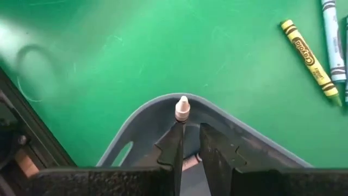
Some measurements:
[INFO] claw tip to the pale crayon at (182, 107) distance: 0.019 m
